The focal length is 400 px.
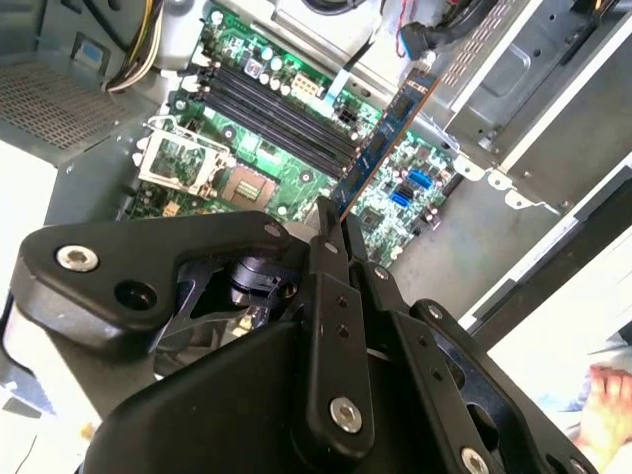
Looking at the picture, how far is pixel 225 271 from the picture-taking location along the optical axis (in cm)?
10.5

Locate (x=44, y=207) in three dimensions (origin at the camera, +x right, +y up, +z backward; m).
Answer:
(-0.146, 0.016, -0.210)

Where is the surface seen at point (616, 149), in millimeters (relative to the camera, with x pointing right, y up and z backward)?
(171, 50, -223)

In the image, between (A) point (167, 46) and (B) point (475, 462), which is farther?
(A) point (167, 46)

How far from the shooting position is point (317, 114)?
324 mm

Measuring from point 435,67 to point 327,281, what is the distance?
0.212 m

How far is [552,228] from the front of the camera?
0.209m

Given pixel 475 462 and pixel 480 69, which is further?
pixel 480 69

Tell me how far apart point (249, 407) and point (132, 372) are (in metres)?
0.021

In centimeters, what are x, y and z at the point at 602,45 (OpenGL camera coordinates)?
(12.8, 8.6, -17.5)

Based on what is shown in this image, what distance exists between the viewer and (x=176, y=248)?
0.085 metres

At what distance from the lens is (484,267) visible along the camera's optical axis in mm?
279

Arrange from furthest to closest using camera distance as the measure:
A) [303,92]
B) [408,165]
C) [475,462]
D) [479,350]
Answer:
[408,165]
[303,92]
[479,350]
[475,462]

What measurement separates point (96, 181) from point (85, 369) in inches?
9.46

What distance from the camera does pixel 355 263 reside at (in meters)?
0.128

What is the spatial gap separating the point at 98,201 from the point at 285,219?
156 mm

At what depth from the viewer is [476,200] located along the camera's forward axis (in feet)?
1.054

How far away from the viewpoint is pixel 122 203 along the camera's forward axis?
0.367 meters

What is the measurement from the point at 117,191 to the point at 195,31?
5.67 inches

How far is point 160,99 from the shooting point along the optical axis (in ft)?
1.074

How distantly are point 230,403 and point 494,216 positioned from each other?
10.89 inches

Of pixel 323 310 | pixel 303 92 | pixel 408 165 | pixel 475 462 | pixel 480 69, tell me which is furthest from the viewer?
pixel 408 165

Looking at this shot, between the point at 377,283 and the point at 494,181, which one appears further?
the point at 494,181
